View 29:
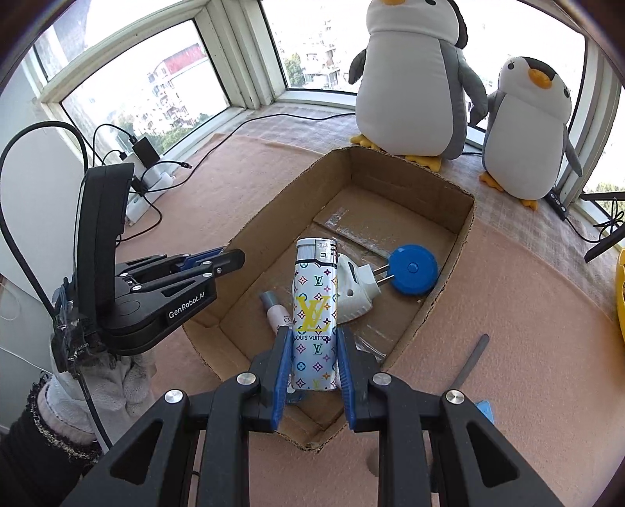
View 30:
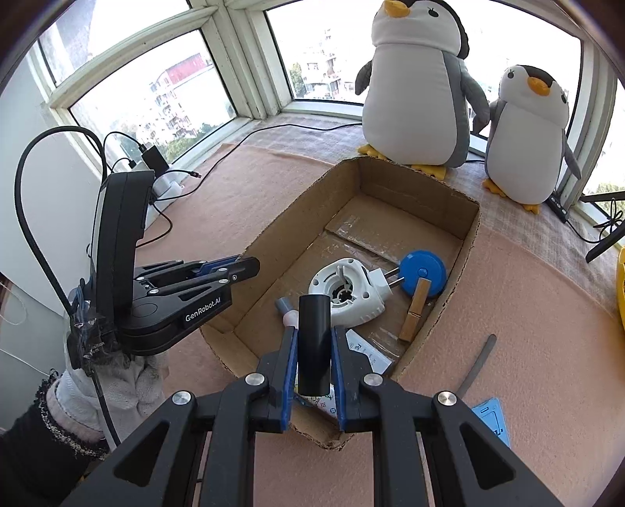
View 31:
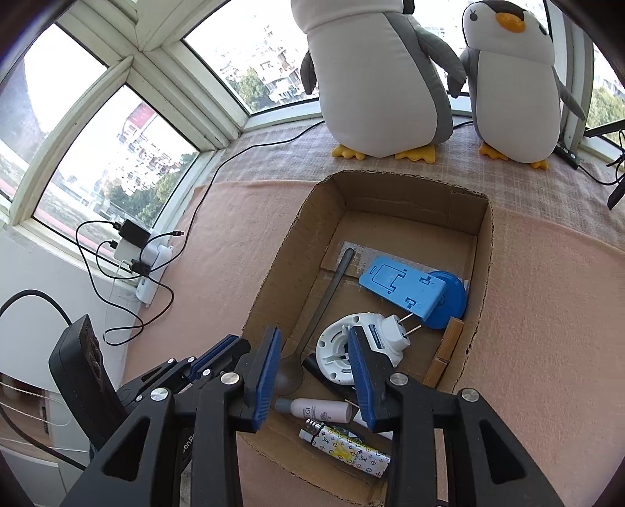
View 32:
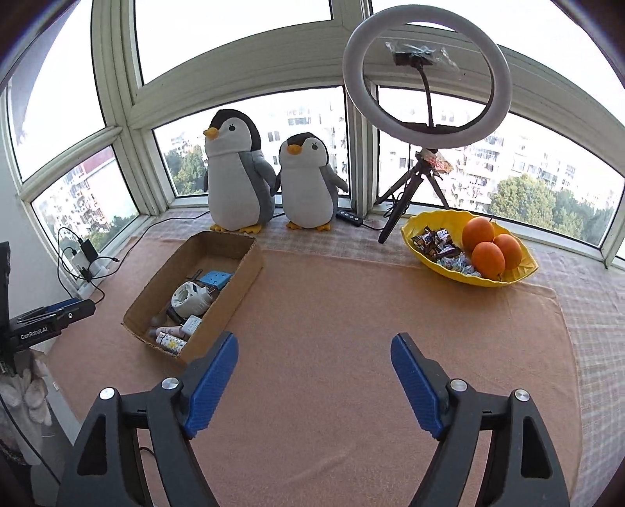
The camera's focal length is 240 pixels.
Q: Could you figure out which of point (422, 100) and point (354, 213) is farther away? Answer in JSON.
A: {"value": "point (354, 213)"}
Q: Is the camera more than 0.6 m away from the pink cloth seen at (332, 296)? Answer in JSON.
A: {"value": false}
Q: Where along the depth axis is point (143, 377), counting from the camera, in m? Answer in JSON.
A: {"value_m": 0.305}
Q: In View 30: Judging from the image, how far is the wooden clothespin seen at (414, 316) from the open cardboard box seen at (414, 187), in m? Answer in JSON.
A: {"value_m": 0.146}
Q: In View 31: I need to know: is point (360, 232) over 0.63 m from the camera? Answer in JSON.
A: {"value": false}
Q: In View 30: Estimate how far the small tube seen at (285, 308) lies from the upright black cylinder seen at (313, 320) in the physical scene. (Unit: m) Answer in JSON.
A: {"value_m": 0.113}
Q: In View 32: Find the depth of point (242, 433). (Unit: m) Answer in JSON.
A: {"value_m": 0.248}
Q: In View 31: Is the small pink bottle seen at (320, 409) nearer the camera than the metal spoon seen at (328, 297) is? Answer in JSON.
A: {"value": true}
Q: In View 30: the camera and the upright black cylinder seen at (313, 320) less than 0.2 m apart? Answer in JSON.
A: {"value": true}
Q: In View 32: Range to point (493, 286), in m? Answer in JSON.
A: {"value_m": 0.333}
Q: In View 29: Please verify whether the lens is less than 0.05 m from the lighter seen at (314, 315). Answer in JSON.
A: {"value": false}
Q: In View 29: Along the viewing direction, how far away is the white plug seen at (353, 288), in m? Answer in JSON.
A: {"value_m": 0.176}
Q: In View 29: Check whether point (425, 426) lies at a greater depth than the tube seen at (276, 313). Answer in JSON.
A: {"value": false}
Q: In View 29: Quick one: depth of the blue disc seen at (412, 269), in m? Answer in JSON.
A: {"value_m": 0.210}
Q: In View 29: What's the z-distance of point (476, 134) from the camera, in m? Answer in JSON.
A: {"value_m": 0.302}
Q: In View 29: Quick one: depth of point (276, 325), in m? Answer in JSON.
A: {"value_m": 0.206}
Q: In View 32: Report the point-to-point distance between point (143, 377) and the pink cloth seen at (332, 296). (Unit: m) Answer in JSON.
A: {"value_m": 0.357}
